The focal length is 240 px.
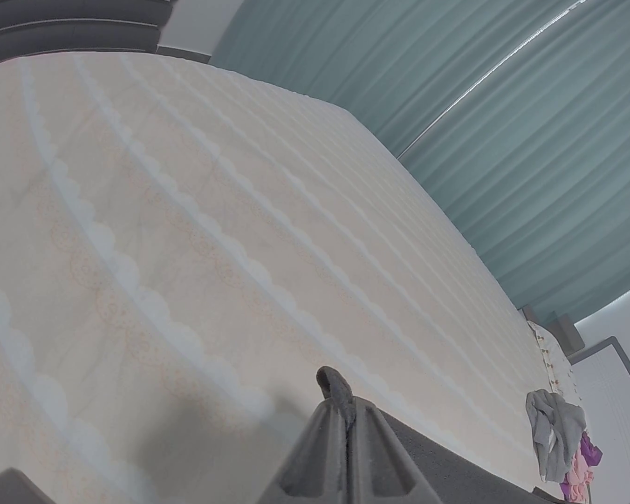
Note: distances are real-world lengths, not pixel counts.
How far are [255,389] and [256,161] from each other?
0.854 feet

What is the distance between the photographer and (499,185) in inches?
41.91

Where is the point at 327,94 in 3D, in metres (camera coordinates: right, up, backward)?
(0.057, 1.017, -1.427)

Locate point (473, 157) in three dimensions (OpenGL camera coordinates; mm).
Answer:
(825, 534, -1094)

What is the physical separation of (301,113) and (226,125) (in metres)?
0.318

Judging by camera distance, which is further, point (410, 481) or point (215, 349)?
point (215, 349)

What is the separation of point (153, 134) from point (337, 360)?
0.939ft

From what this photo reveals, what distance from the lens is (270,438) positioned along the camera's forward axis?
0.121 metres

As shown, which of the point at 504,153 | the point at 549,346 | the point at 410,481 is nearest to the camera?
the point at 410,481

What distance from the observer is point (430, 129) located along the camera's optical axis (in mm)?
1162

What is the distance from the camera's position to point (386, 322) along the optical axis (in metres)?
0.255

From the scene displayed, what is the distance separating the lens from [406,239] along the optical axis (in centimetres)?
44.6

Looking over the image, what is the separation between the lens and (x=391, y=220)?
0.456m

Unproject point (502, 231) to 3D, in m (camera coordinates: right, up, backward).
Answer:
(1.044, 0.145, -1.123)

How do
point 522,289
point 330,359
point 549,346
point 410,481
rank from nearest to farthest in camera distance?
point 410,481, point 330,359, point 549,346, point 522,289

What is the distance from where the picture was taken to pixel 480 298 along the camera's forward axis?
559mm

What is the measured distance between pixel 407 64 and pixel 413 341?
152.1cm

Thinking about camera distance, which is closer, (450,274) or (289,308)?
(289,308)

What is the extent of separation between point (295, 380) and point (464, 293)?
1.638 feet

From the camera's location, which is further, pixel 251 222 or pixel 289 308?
pixel 251 222

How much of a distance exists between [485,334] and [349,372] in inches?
17.33

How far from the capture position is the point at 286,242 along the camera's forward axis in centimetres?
24.0

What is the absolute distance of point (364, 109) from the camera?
1340mm
